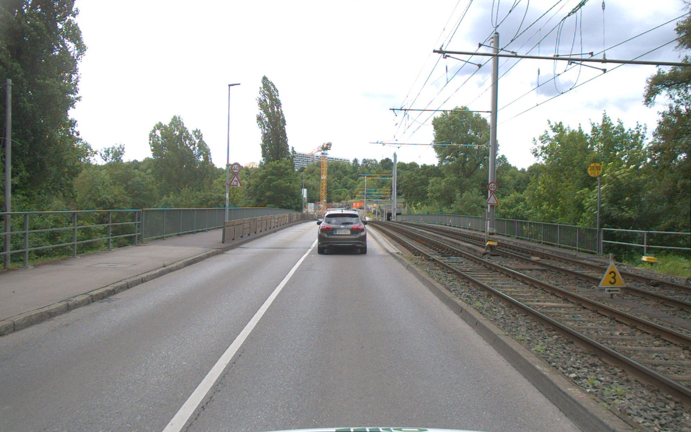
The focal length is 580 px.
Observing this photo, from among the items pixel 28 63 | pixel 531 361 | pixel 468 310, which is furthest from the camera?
pixel 28 63

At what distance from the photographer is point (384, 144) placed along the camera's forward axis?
35.8m

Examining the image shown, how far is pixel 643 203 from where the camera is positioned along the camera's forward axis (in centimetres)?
2150

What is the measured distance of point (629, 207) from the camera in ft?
71.1

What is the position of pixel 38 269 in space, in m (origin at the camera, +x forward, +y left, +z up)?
(13.08, 7.05, -1.23)

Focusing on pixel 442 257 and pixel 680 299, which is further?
pixel 442 257

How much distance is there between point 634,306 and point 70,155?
19.2 metres

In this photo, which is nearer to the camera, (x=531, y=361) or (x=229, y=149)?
(x=531, y=361)

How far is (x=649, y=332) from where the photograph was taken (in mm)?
8482

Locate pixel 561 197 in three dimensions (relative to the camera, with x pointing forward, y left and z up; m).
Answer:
(28.33, -10.28, 0.70)

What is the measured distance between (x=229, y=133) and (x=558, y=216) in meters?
19.8

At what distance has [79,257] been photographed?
15.6 m

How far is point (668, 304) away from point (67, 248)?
53.9 feet

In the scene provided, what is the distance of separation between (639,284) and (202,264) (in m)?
11.5

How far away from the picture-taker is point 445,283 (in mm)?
12011

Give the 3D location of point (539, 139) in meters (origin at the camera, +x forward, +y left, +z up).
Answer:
(29.50, -9.56, 3.55)

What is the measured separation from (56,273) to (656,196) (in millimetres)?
20152

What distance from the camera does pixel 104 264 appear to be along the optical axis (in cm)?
1477

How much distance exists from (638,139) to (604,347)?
21.3m

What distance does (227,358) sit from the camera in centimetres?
614

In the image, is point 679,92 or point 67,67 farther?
point 679,92

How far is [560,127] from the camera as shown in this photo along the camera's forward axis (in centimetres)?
2905

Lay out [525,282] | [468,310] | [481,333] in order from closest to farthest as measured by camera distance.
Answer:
[481,333] → [468,310] → [525,282]
